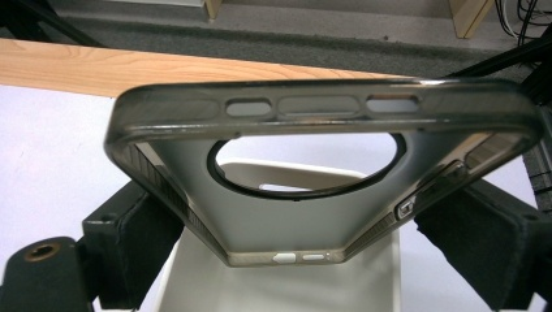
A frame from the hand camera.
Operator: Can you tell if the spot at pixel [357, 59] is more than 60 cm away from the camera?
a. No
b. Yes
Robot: b.
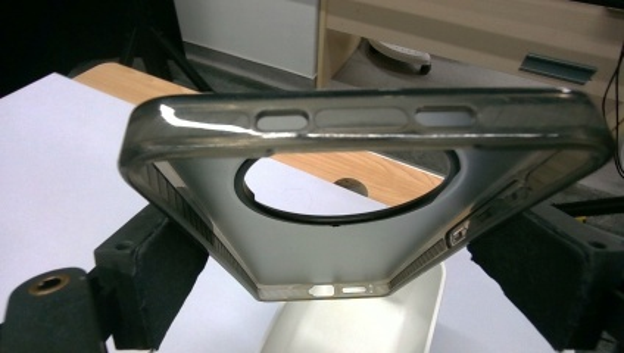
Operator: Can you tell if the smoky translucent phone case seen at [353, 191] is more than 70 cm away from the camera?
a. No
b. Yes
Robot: a.
